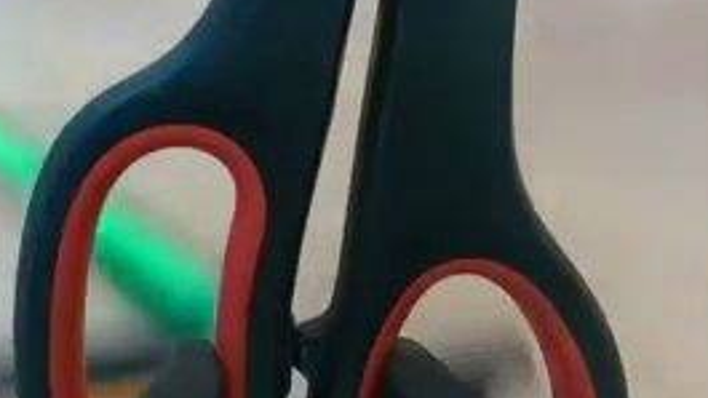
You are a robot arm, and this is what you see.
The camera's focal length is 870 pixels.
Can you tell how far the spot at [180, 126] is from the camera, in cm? About 9.2 centimetres.
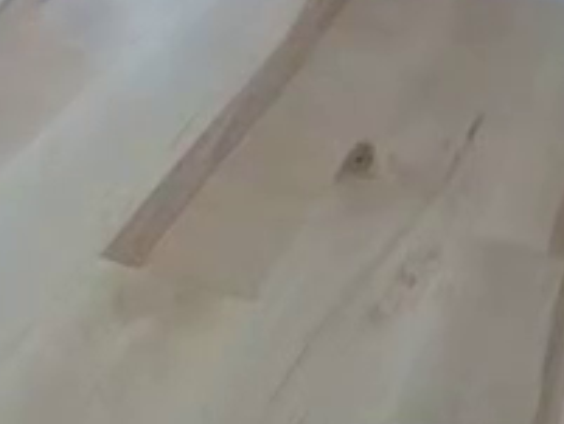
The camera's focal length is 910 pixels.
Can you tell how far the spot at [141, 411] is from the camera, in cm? About 20.7 centimetres.
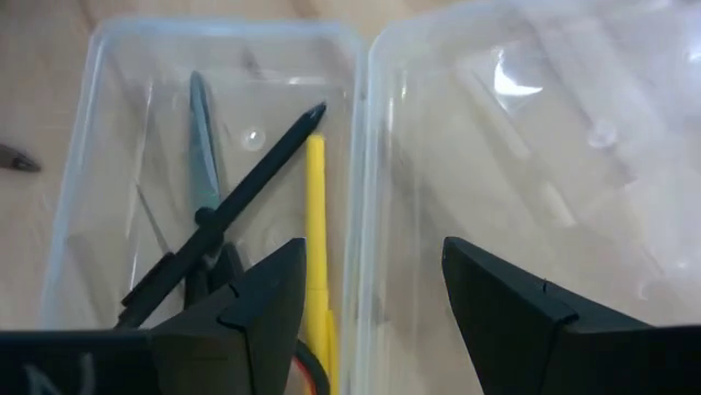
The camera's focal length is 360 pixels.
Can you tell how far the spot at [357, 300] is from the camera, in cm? About 17.6 centimetres.
